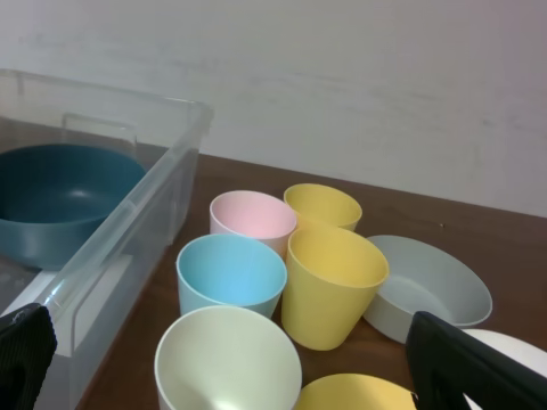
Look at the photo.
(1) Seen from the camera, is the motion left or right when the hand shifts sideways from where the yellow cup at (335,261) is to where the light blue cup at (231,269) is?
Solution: left
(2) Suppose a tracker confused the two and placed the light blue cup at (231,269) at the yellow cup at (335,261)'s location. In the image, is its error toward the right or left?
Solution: right
